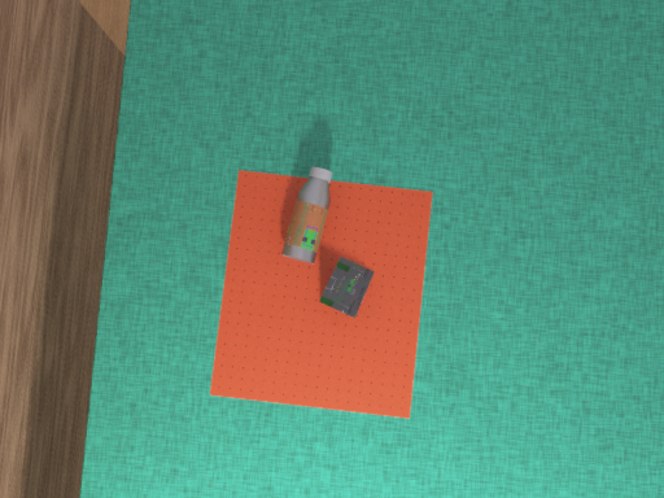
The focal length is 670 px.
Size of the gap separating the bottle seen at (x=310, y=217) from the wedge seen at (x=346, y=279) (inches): 1.1 inches
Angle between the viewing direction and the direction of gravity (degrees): 5 degrees
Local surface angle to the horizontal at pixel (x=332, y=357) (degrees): 0 degrees
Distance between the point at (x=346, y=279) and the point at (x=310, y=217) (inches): 3.8 inches
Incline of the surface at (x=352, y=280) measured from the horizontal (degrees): 35 degrees
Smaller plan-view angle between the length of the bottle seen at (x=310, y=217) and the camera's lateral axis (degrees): 75 degrees
